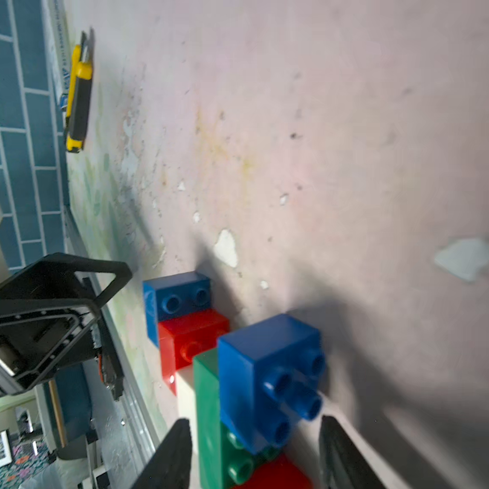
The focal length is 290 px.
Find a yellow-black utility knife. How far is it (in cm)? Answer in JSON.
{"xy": [79, 98], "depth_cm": 30.5}
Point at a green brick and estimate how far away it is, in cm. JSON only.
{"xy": [206, 420], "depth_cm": 11.6}
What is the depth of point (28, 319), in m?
0.199
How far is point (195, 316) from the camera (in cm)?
15.3
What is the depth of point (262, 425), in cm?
9.0
